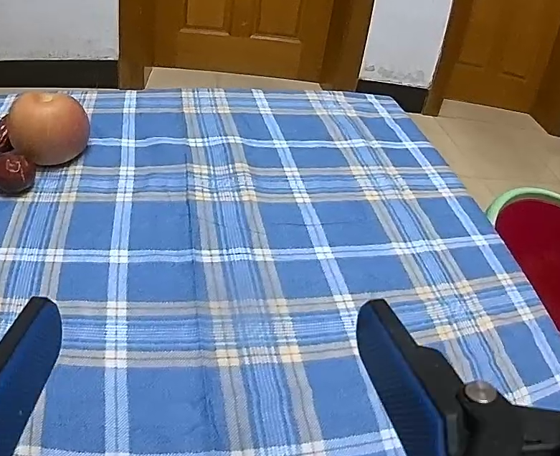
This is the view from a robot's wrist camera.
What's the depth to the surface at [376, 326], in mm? 110
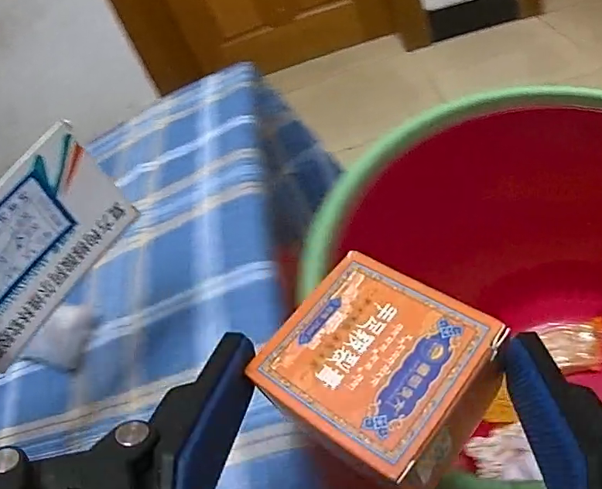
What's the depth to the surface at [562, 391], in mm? 84
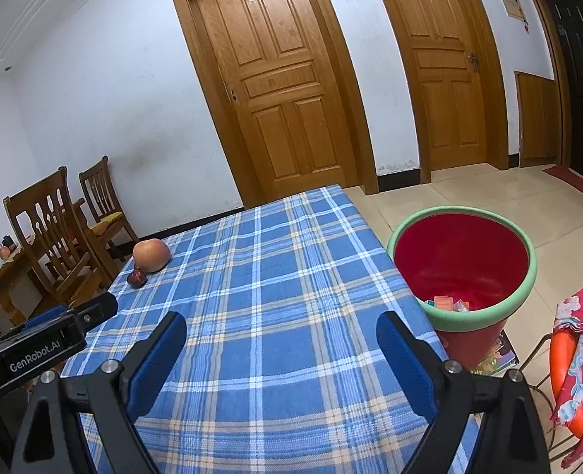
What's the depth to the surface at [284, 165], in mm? 1921
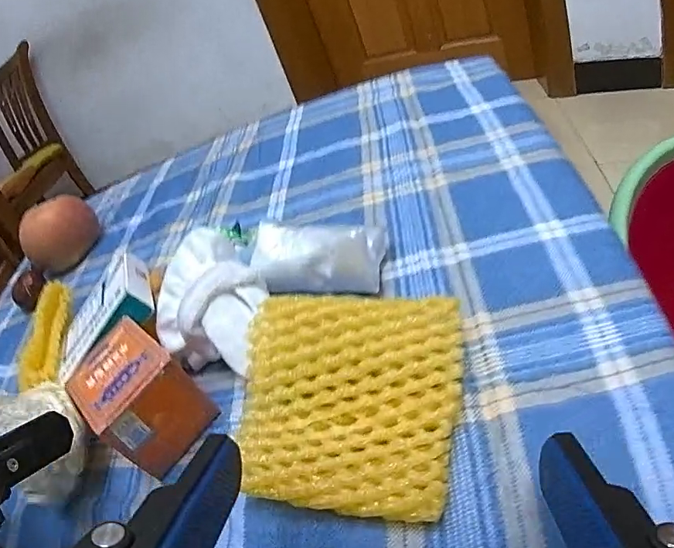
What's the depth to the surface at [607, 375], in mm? 148
